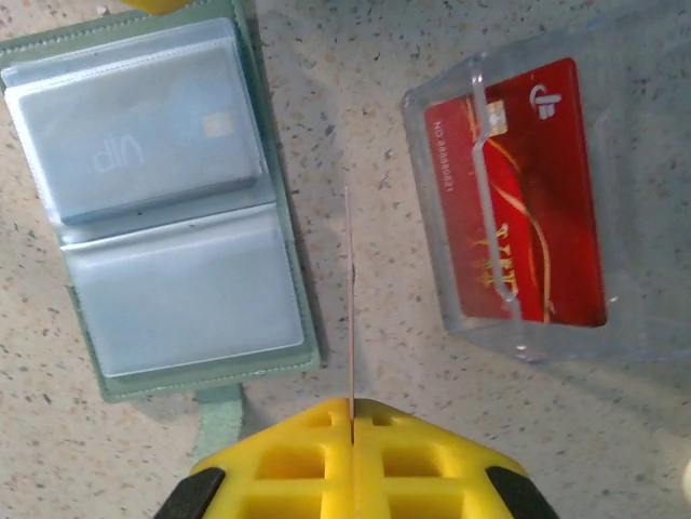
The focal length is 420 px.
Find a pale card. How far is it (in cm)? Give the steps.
Location: (163, 140)
Edges: (28, 159), (250, 107)
Span in the image = sqrt((250 - 28)^2 + (159 - 107)^2) = 228 px
True span: about 9.5 cm
Depth = focal length * true span / span in the image = 420 * 9.5 / 228 = 17.5 cm
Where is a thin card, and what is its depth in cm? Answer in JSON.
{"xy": [350, 303], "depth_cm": 18.8}
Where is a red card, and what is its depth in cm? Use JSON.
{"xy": [518, 195], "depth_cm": 14.4}
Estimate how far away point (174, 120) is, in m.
0.167
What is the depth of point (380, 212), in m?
0.181
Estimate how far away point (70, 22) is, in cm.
17.1
